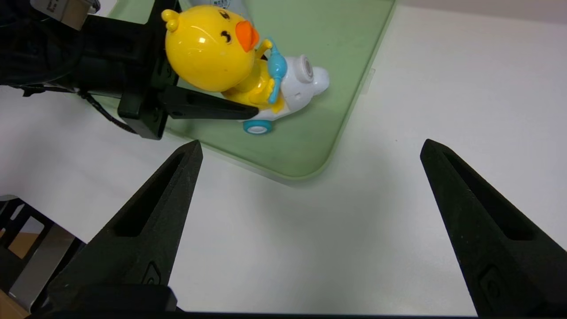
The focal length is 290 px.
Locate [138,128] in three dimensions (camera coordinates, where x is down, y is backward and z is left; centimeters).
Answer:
(-2.5, -21.6, 11.1)

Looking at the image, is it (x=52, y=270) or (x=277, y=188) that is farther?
(x=52, y=270)

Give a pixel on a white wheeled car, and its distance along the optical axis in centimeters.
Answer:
(239,67), 18.3 centimeters

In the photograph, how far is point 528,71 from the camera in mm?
252

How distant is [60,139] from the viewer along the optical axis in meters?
0.37

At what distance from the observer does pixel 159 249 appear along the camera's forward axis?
78 millimetres

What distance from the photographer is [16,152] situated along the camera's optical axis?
1.249 feet

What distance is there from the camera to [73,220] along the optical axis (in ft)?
1.05

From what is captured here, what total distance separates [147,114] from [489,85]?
290 mm

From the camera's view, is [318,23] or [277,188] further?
[318,23]

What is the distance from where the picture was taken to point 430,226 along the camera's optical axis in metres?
0.23

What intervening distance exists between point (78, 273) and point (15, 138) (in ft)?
1.53

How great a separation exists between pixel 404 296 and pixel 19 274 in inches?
21.56

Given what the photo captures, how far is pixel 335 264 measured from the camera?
0.24m

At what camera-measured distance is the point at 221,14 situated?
0.17 metres

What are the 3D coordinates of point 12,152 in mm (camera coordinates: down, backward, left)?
(-12, -383, 368)

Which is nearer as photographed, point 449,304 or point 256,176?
point 449,304

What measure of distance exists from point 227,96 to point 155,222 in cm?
17.3
